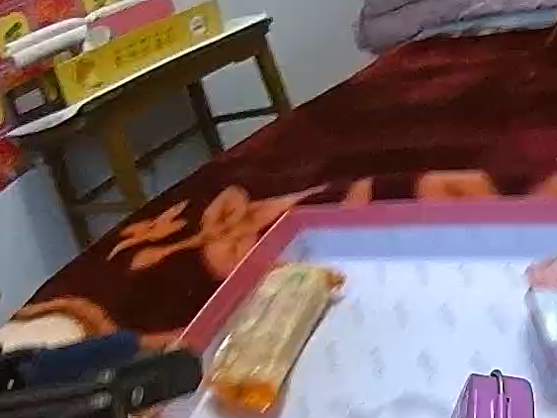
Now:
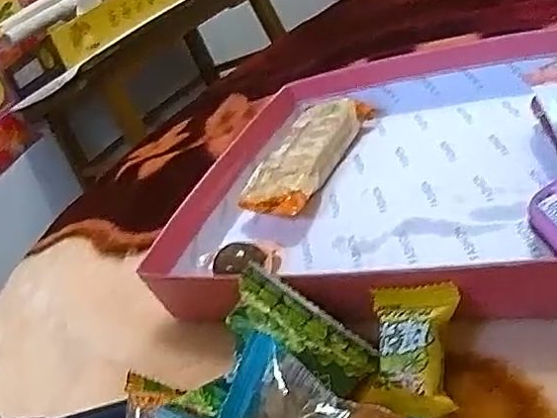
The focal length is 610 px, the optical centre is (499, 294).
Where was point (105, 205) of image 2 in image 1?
[97, 285]
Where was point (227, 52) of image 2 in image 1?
[229, 105]
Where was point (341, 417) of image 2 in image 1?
out of view
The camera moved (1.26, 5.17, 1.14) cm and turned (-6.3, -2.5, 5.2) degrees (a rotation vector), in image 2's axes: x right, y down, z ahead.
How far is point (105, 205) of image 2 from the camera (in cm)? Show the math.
In image 1: (97, 285)
Lens distortion: too large to triangulate
Depth: about 43.4 cm
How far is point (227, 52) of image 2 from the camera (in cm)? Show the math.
In image 1: (229, 105)
Lens distortion: too large to triangulate
Depth: about 165.6 cm
